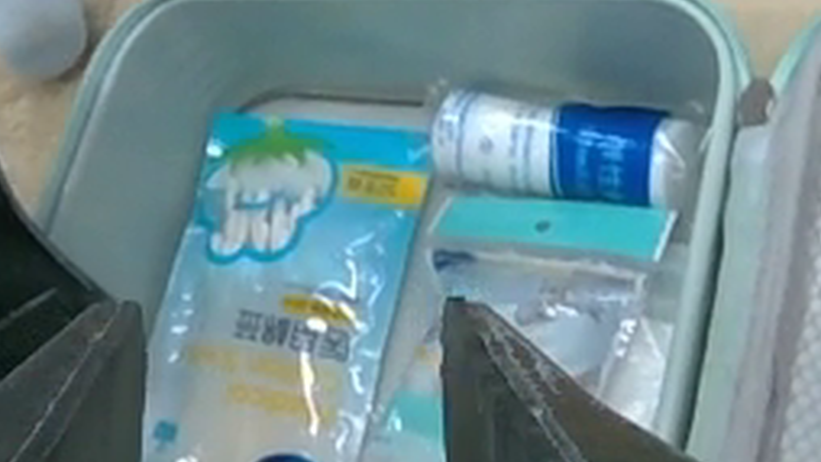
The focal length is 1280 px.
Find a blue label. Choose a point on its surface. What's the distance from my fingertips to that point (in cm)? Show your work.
Where the fingertips would meet: at (285, 332), depth ≈ 14.9 cm
Blue label: at (599, 143), depth ≈ 39.2 cm
Ahead = object depth − fingertip depth = 39.2 − 14.9 = 24.3 cm
Right of the fingertips ≈ 9.4 cm
Down from the fingertips ≈ -2.9 cm
Distance = √(ahead² + right² + down²) = √(24.3² + 9.4² + (-2.9)²) = 26.2 cm
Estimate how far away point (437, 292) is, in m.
0.421
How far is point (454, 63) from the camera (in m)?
0.432
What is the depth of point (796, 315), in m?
0.300
